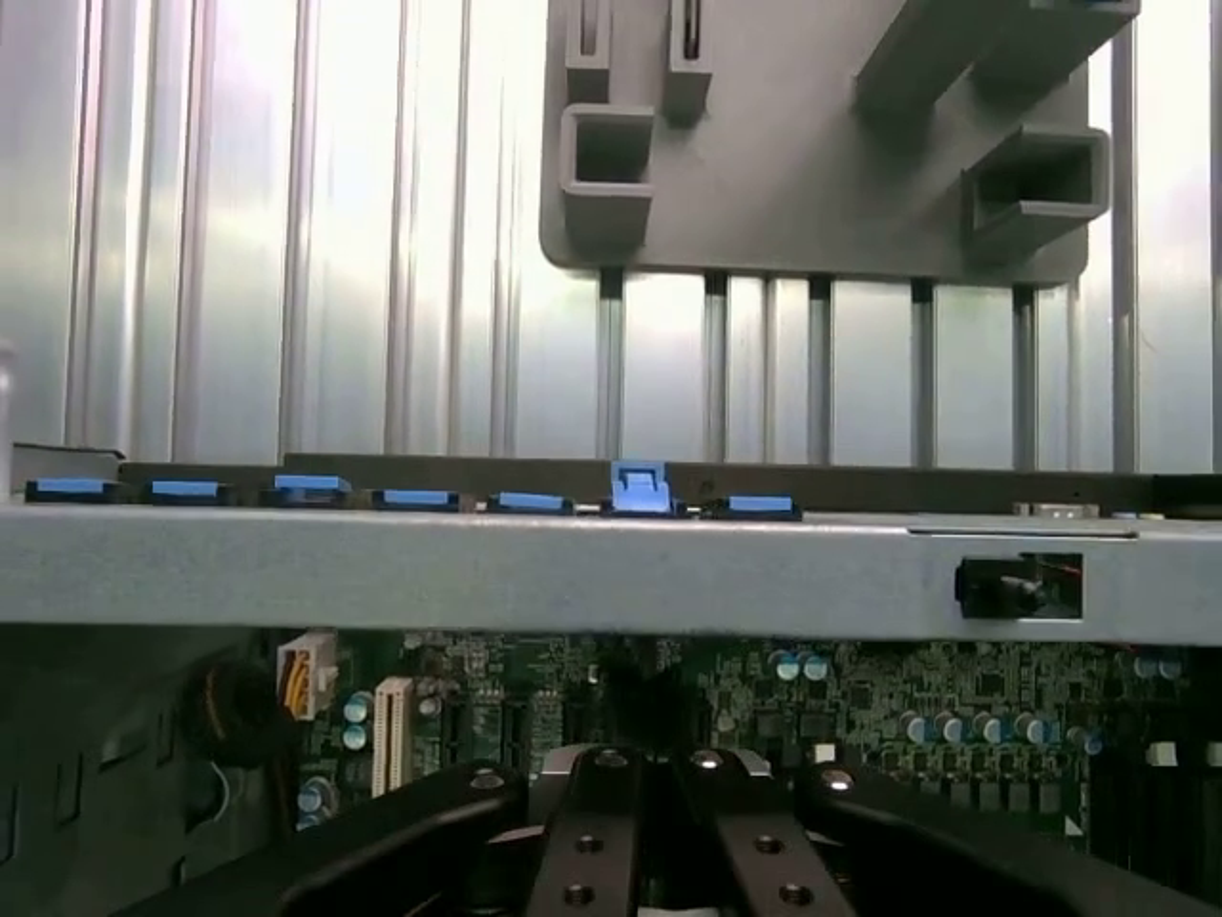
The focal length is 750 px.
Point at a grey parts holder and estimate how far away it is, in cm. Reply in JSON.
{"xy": [850, 138], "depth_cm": 28.3}
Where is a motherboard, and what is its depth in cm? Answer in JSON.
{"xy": [995, 726], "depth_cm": 25.3}
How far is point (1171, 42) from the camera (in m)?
0.294
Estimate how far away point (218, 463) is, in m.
0.274
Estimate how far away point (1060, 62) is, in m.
0.271
